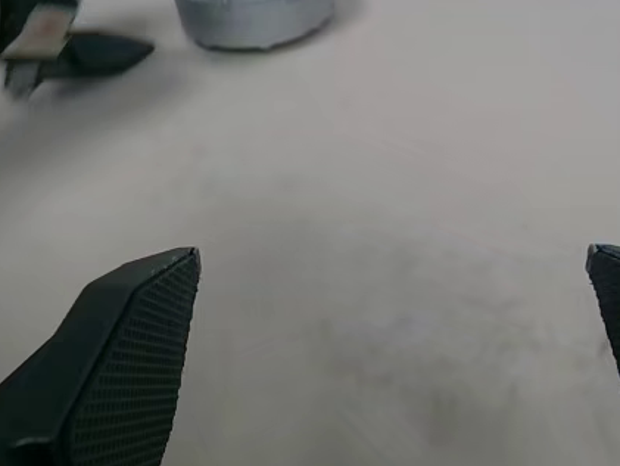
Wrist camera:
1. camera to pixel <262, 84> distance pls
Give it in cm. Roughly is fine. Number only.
28
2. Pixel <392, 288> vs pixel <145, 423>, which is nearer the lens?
pixel <145, 423>
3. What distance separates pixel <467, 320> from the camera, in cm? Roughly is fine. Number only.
18
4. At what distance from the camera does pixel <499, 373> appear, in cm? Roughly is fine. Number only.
16
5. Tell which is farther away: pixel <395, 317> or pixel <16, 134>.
pixel <16, 134>
